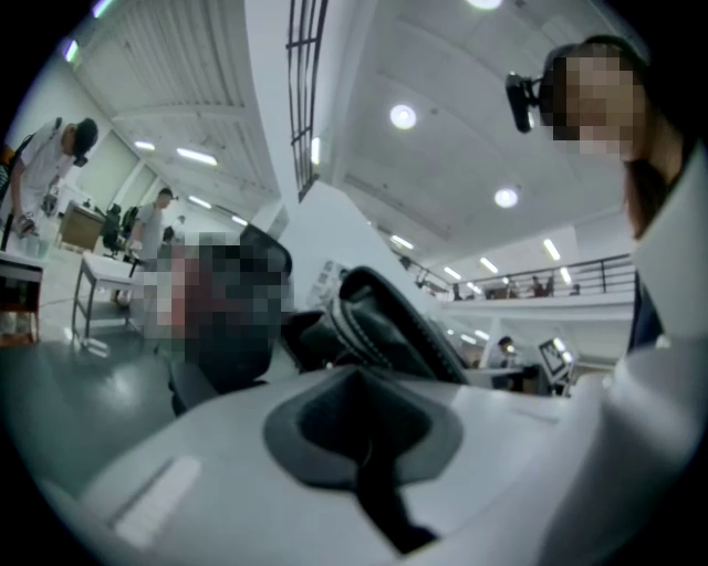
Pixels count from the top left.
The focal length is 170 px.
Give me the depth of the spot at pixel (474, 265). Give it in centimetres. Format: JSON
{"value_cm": 574.8}

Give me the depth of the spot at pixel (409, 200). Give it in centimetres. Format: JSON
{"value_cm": 524.3}

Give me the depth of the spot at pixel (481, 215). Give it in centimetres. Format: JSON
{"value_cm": 421.4}

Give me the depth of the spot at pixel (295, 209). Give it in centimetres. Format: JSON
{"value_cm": 349.4}

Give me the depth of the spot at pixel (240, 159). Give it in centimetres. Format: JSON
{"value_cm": 216.6}

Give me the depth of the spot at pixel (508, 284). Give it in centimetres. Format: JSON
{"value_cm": 419.6}

